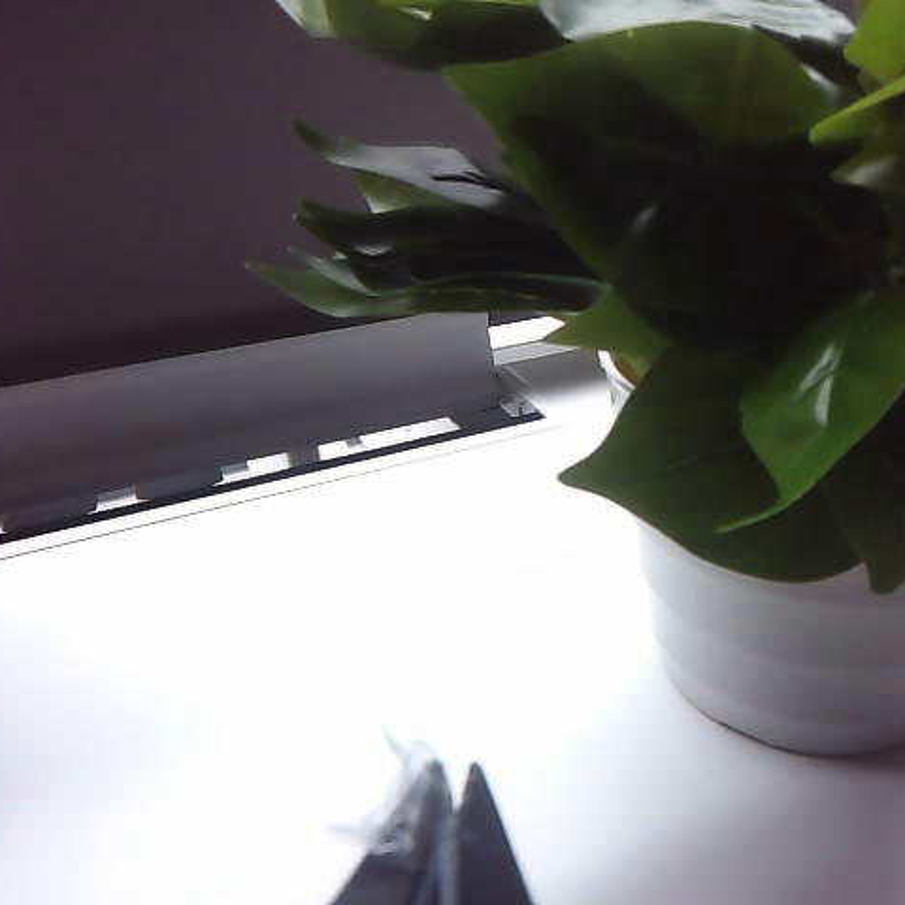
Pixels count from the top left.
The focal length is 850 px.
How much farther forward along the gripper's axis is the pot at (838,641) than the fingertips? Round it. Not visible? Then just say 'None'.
15 centimetres
